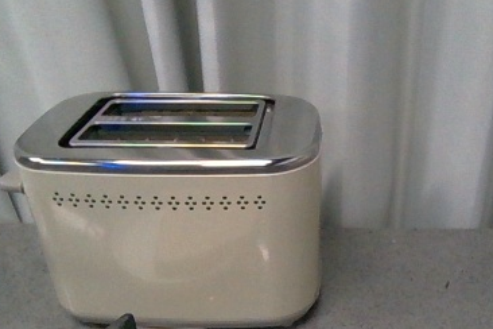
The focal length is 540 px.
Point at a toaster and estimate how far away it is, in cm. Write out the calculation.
Pixel: (175, 202)
Edge pixels: (33, 212), (319, 212)
Apparent size = 319 - 33 = 286 px
True size: about 23.4 cm
Depth = focal length * true size / apparent size = 540 * 23.4 / 286 = 44.2 cm
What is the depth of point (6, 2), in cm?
54.4
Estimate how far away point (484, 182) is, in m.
0.625
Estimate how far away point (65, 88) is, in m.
0.572
